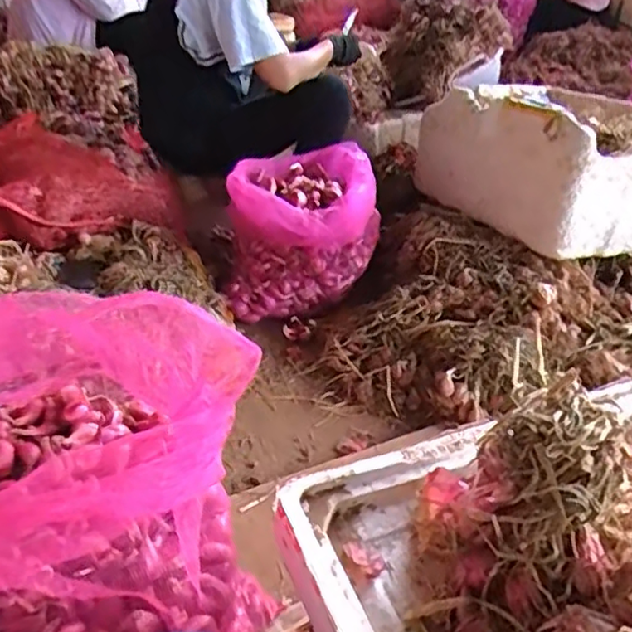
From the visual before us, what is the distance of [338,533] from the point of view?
0.491 meters

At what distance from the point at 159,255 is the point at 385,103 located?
90.0cm

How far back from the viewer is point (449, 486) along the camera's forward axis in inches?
18.30

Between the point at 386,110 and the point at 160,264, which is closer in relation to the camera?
the point at 160,264

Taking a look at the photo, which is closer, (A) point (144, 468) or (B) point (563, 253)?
(A) point (144, 468)

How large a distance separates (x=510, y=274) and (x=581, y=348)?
204 millimetres

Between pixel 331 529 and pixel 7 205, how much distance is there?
1.060 metres

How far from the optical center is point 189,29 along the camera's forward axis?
57.26 inches

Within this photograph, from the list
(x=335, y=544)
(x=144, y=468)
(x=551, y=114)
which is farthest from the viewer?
(x=551, y=114)

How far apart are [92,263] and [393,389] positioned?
690 millimetres

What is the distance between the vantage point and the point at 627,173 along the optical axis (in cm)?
123.3

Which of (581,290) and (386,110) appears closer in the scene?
(581,290)

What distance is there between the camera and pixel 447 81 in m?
1.806

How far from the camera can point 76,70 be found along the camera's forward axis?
5.991ft

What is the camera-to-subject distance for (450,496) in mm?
465

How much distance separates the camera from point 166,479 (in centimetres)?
42.5

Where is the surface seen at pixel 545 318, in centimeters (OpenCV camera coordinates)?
(44.9, 0.4, 122.8)

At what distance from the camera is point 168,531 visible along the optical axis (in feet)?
1.744

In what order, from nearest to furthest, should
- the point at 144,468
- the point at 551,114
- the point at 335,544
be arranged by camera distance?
the point at 144,468 → the point at 335,544 → the point at 551,114

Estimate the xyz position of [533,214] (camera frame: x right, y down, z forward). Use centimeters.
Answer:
(45.6, -21.3, 131.3)

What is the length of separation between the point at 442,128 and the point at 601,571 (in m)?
1.321

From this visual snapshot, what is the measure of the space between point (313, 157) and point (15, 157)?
0.662m

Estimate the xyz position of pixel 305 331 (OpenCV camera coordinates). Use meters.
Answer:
(-0.022, 0.032, 1.305)
